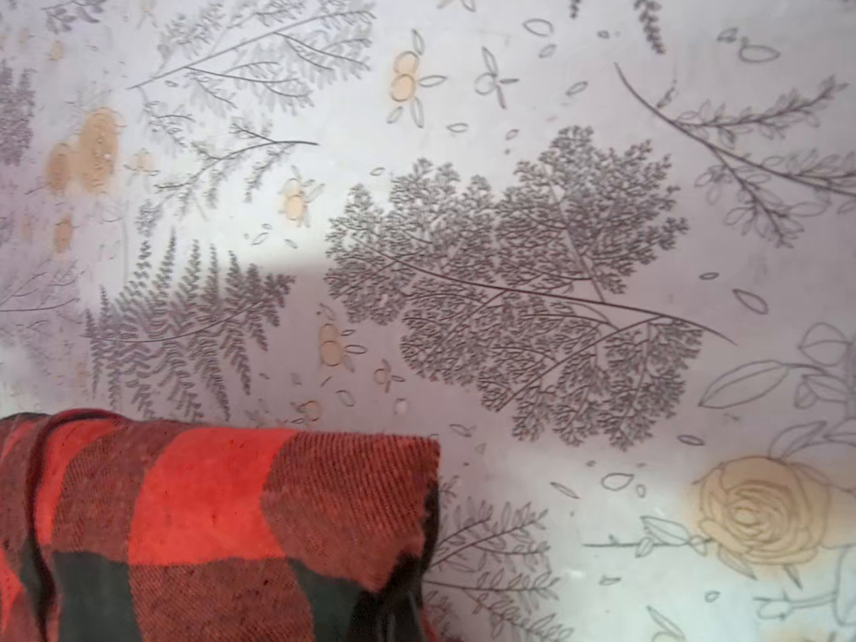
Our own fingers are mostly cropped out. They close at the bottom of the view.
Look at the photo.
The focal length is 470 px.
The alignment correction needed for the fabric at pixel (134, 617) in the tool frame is 65 mm left and 24 mm down.
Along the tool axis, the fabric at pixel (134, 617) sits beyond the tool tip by 18 mm.
